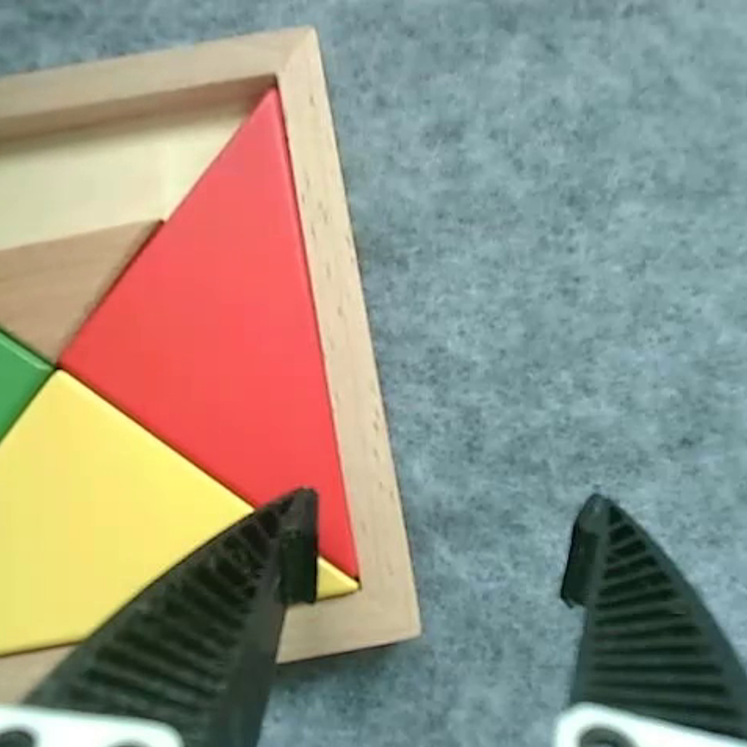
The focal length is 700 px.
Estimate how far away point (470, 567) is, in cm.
13.7
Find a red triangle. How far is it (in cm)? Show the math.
Position in the image: (199, 343)
Opposite edges: (72, 373), (316, 332)
Span in pixels = sqrt((316 - 72)^2 + (373 - 332)^2) = 247 px
Physical span: about 4.7 cm
Distance = focal length * physical span / span in pixels = 700 * 4.7 / 247 = 13.3 cm
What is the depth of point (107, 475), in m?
0.130
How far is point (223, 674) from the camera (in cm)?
8.2
